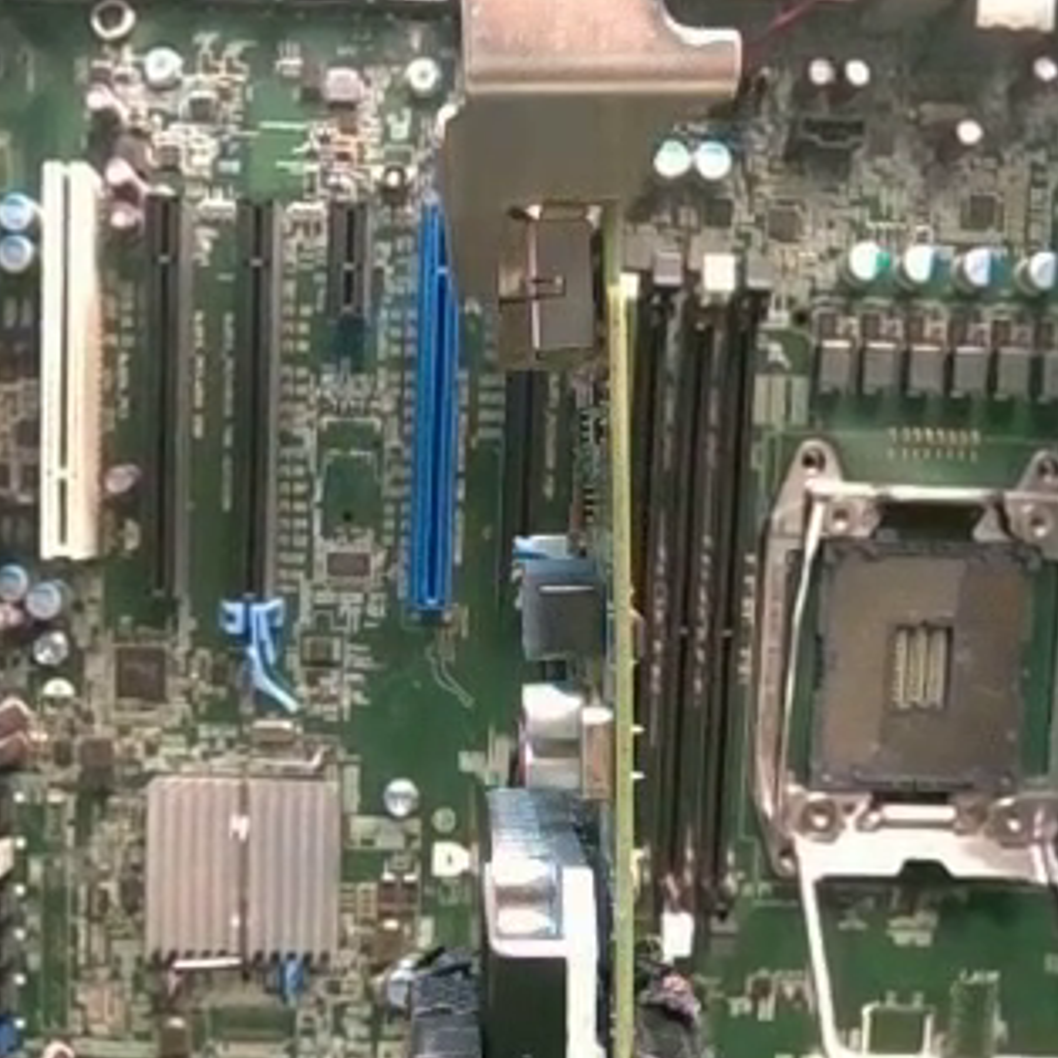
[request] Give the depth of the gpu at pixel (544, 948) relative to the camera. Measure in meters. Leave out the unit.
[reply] 0.126
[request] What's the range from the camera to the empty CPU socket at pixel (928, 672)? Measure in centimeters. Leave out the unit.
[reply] 31.3
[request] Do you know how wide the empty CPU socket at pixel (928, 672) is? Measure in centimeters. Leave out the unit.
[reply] 5.0
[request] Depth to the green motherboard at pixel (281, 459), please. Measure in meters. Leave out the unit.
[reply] 0.305
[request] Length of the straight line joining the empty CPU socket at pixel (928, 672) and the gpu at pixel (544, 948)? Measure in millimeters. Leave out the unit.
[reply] 213
